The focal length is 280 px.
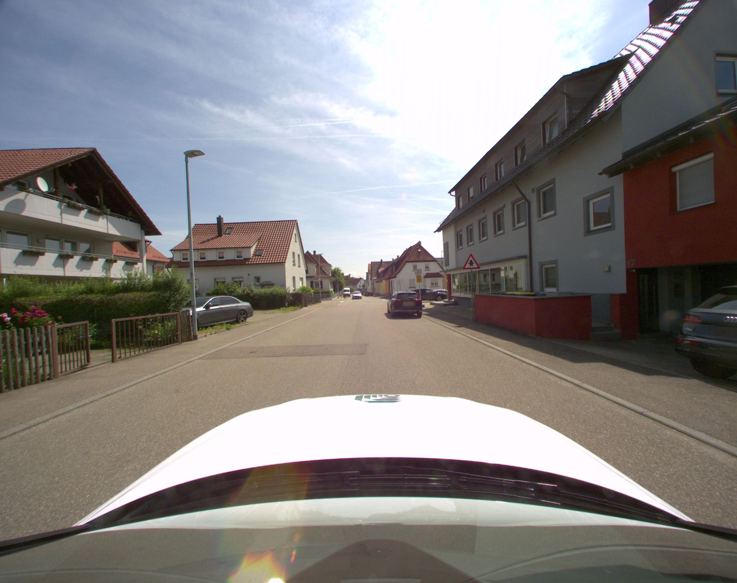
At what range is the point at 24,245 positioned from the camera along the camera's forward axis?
49.3 ft

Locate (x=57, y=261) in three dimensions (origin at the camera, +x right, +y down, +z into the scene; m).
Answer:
(-16.23, -1.45, 14.17)

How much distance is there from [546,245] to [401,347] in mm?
8594

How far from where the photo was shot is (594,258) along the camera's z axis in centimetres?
947

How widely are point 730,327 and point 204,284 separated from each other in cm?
3154

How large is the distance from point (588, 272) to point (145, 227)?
2617 cm

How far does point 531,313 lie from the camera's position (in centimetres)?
838

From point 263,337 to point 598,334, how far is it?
10.8 m

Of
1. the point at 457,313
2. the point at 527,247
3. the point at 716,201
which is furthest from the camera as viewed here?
the point at 457,313

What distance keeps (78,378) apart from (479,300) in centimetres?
1251

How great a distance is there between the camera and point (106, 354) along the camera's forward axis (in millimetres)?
7848

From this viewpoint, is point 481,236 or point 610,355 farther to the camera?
point 481,236

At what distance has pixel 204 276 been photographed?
88.1 ft

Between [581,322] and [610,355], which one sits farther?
[581,322]

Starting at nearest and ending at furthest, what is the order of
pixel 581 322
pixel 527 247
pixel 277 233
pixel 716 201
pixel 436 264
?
pixel 716 201, pixel 581 322, pixel 527 247, pixel 277 233, pixel 436 264

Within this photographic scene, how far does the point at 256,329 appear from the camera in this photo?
1166cm

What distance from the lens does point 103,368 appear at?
598 centimetres

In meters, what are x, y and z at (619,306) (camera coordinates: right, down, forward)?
(7.48, 0.50, 8.37)

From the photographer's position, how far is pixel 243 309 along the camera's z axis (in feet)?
46.1

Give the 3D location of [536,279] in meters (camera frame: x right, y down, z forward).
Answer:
(7.38, -0.47, 12.52)

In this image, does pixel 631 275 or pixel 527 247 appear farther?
pixel 527 247

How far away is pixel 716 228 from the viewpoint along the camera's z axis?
20.4 feet

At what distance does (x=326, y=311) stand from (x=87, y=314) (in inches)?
557
